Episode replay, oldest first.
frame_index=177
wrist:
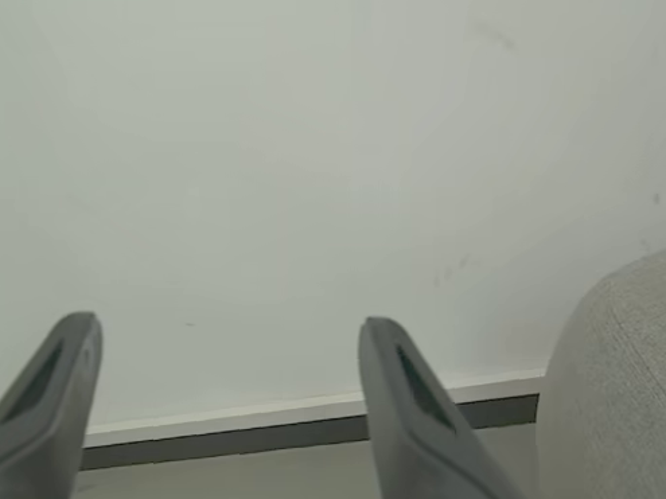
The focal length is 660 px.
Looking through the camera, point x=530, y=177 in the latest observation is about 65.5 centimetres away.
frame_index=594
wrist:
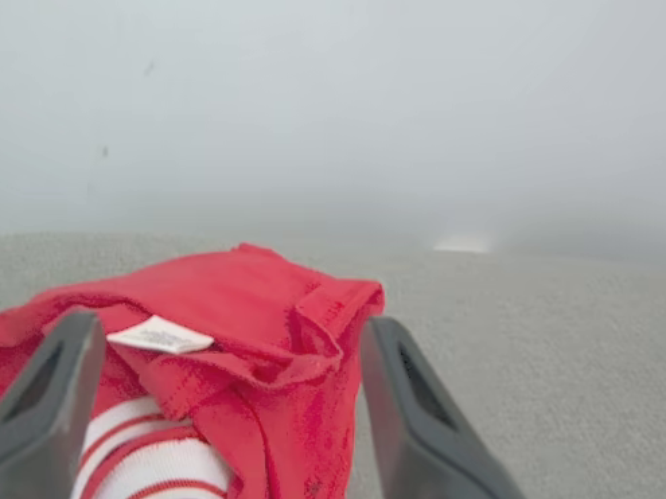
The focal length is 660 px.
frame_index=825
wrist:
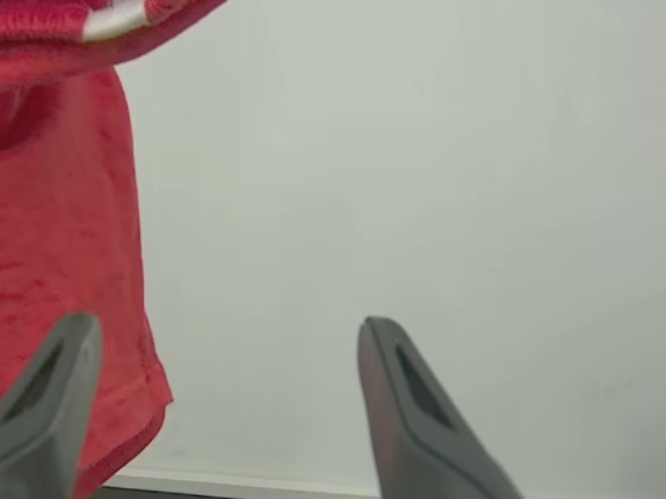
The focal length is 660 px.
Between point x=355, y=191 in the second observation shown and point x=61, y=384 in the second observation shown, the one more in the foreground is point x=61, y=384 in the second observation shown.
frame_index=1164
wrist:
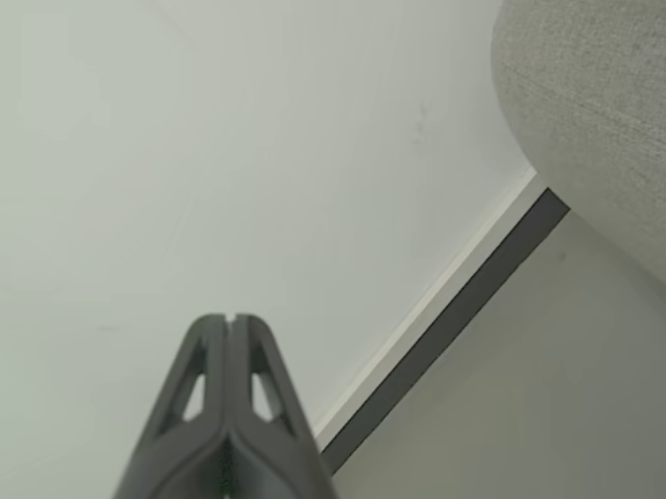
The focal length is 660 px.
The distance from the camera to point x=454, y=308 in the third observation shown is 67.7 centimetres.
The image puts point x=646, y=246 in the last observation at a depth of 33.4 centimetres.
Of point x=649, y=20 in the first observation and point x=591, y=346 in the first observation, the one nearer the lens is point x=591, y=346 in the first observation.
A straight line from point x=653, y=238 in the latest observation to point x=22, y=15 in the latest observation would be 51.5 centimetres long.
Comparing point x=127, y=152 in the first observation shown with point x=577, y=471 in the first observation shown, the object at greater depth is point x=127, y=152 in the first observation shown.
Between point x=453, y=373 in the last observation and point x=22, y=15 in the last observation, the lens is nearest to point x=22, y=15 in the last observation.
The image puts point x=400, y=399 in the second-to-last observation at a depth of 9.3 centimetres.
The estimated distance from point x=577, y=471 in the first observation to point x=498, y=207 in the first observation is 31.8 centimetres.
